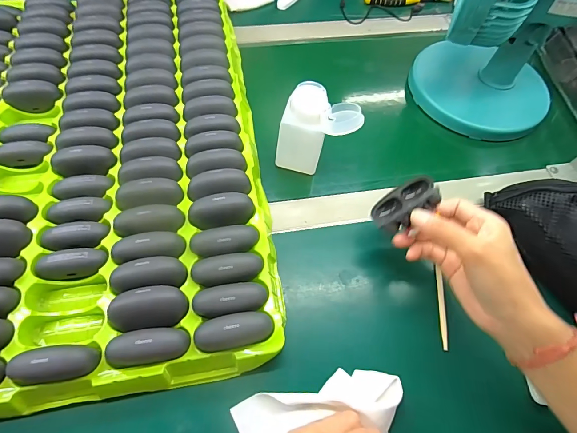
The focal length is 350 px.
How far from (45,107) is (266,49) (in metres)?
0.33

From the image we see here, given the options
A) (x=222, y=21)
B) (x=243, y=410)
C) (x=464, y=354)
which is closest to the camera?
(x=243, y=410)

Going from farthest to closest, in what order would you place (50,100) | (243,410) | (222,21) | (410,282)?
1. (222,21)
2. (50,100)
3. (410,282)
4. (243,410)

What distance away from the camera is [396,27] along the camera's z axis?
592mm

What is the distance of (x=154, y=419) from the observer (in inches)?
11.65

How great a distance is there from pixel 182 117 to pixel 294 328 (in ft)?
0.97

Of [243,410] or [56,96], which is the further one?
[56,96]

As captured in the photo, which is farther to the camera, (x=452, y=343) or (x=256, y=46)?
(x=256, y=46)

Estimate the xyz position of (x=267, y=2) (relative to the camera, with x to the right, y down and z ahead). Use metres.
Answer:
(-0.039, -0.381, 0.605)

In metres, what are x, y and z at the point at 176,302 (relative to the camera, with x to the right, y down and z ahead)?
(-0.103, 0.079, 0.315)

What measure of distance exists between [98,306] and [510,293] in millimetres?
356

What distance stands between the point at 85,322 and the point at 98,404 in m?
0.08

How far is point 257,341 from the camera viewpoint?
0.31m

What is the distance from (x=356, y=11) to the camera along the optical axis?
61.2 cm

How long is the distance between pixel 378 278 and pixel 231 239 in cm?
16.2

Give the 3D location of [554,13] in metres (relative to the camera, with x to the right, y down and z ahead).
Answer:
(0.301, -0.231, 0.398)

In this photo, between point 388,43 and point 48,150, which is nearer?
point 48,150

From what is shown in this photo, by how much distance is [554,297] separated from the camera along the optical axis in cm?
36.7

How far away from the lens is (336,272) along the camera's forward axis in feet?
1.24

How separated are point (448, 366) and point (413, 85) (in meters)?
0.39

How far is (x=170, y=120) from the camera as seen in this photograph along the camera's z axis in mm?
431

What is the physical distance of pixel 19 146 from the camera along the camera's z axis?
399 mm

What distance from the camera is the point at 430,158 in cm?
56.7
